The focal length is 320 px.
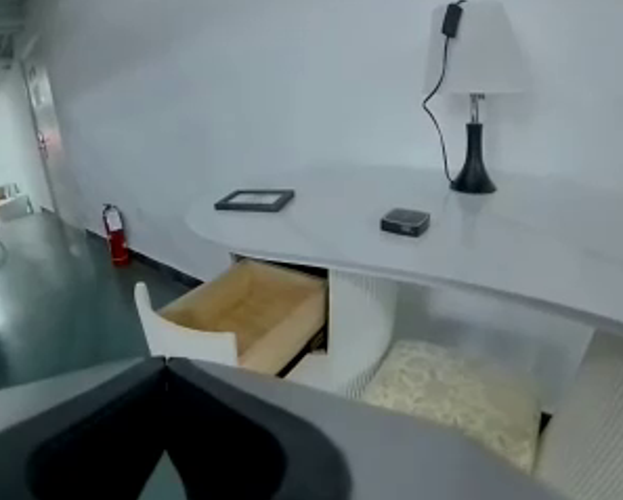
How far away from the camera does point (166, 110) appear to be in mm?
1320

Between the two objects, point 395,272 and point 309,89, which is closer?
point 395,272

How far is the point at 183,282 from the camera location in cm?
180.2

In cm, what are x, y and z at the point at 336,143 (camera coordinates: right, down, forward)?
(9.0, -32.6, 100.5)

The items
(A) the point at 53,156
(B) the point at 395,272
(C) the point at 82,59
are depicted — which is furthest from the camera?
(A) the point at 53,156

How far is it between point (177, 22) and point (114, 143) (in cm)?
99.4

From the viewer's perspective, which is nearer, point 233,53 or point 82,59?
point 233,53

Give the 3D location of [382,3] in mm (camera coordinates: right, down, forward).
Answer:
(244, -635, 755)

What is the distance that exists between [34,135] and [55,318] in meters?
2.755

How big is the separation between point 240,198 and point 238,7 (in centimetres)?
76.4

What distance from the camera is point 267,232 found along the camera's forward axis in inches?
22.86

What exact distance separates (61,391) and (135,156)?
1901 millimetres

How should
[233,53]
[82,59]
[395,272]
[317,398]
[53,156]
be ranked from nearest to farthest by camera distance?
[317,398]
[395,272]
[233,53]
[82,59]
[53,156]

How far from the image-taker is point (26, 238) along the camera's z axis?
2461 millimetres

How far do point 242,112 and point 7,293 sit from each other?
6.978ft

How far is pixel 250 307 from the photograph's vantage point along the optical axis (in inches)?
29.77

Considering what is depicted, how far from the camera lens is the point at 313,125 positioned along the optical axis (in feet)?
3.326

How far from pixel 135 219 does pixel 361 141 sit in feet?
5.222

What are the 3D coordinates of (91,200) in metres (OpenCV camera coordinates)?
(-1.831, -0.396, 2.210)

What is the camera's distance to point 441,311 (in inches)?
41.41

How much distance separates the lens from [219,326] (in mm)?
691

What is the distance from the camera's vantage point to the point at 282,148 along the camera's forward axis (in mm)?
1108

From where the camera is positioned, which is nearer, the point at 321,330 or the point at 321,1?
the point at 321,330
